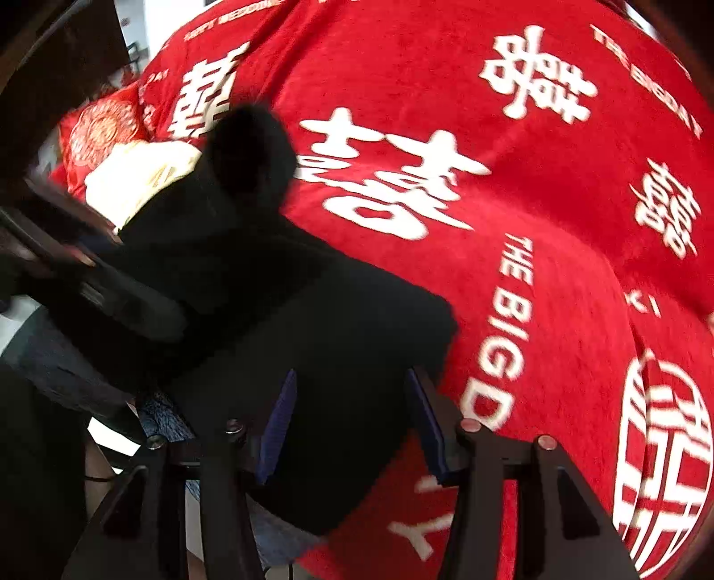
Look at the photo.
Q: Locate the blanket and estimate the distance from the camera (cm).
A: (558, 223), 33.7 centimetres
